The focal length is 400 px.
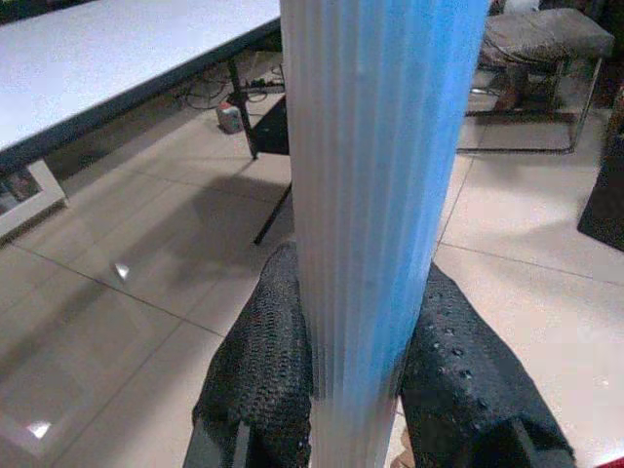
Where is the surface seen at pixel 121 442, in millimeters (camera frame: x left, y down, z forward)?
(399, 429, 810)

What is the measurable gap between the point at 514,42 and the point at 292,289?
1490 mm

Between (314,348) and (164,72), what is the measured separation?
513 millimetres

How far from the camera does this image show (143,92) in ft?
1.568

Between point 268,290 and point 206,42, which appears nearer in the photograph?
point 268,290

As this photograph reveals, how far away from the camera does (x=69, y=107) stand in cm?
42.9

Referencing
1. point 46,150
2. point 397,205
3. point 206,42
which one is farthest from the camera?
point 206,42

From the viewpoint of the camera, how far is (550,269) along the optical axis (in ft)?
3.338

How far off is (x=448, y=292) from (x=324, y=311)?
0.026m

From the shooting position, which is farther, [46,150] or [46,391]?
[46,391]

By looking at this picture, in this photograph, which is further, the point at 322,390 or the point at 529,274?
the point at 529,274

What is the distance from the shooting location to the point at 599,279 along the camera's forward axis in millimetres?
975

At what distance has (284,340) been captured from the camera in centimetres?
6.3

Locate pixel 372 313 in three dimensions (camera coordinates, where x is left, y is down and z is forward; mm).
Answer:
(-9, 12, 60)

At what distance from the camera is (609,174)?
97.2 cm

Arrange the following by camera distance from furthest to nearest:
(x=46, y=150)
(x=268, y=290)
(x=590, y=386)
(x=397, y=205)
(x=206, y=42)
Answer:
(x=590, y=386) > (x=206, y=42) > (x=46, y=150) > (x=268, y=290) > (x=397, y=205)

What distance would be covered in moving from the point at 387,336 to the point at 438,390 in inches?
0.43

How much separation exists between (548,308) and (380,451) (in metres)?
0.988

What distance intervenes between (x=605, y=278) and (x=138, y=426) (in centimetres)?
113.6

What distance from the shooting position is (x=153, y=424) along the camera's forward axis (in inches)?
32.62

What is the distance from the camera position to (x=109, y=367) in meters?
0.938

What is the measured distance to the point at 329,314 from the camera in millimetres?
63

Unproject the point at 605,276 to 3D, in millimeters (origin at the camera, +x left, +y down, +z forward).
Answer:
(-720, 107, 980)
